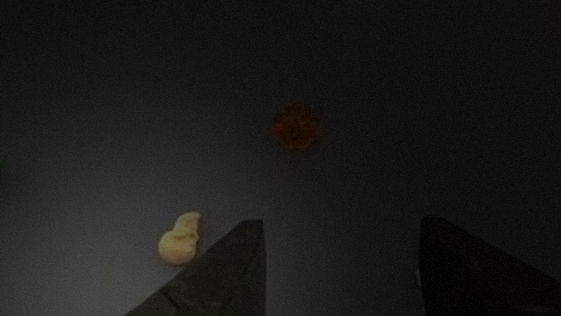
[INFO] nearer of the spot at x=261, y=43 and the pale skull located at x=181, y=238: pale skull located at x=181, y=238
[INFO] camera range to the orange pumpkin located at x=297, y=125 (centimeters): 26.6
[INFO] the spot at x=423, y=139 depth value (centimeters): 26.5
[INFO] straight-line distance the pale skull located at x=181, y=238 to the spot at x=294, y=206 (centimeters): 5.3
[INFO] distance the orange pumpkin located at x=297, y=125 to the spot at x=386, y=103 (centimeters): 4.7
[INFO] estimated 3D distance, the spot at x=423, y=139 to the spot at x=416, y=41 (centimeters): 5.8
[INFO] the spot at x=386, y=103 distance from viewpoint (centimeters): 27.5
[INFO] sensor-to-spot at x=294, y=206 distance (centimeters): 25.5
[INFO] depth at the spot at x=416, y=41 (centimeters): 29.0
